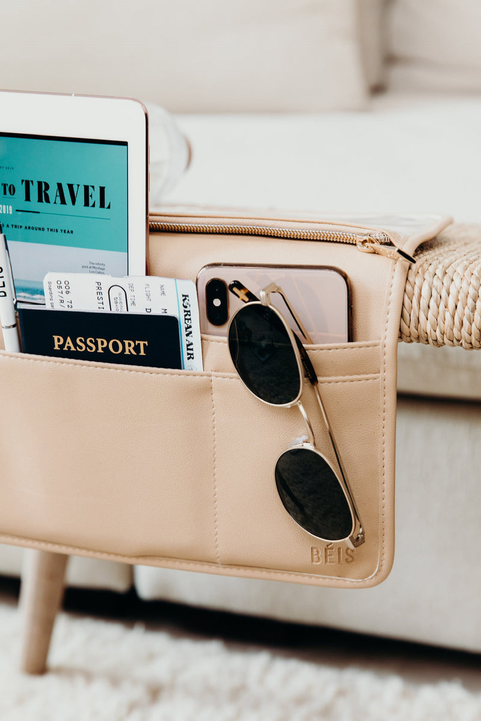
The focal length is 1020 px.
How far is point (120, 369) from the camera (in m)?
0.51
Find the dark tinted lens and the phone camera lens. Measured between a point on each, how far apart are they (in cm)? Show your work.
Dark tinted lens: pixel (264, 354), depth ~ 48.0 cm
Phone camera lens: pixel (217, 301), depth ~ 50.1 cm
Difference across the image ~ 3.5 cm
Depth difference = 50.1 - 48.0 = 2.1 cm
Straight-line distance = sqrt(difference across the image**2 + depth difference**2) = sqrt(3.5**2 + 2.1**2) = 4.1 cm
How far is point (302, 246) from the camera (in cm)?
49.8
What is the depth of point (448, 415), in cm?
65.1
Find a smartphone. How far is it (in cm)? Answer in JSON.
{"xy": [297, 289], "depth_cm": 49.0}
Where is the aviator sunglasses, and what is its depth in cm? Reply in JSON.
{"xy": [283, 389], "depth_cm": 48.1}
